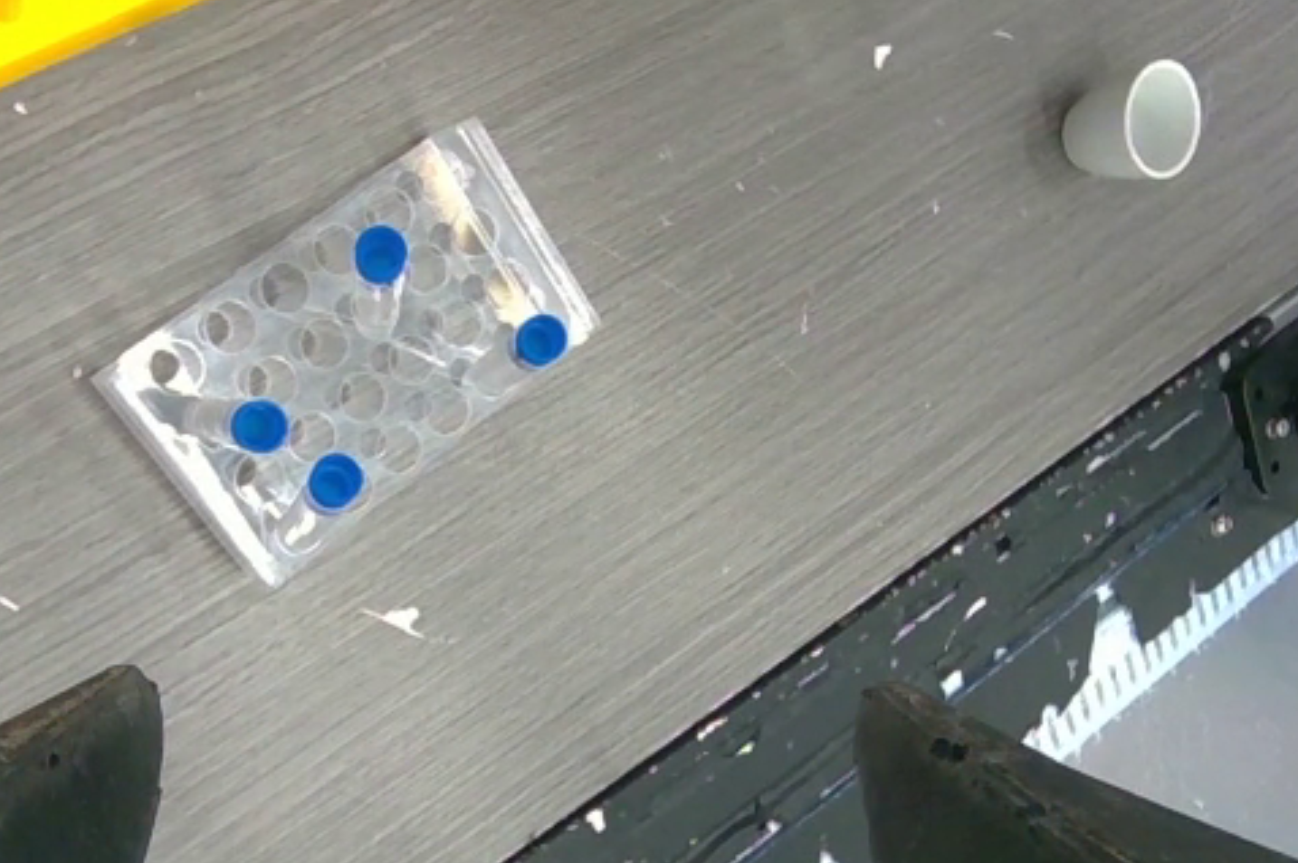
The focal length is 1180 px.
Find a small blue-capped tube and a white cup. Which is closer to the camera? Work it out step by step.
Small blue-capped tube: at (384, 256), depth ≈ 29.0 cm
White cup: at (1136, 123), depth ≈ 46.3 cm
Depths: 29.0 < 46.3
Answer: small blue-capped tube
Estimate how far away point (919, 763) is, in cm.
12.5
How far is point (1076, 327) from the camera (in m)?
0.51
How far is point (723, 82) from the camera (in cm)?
41.6
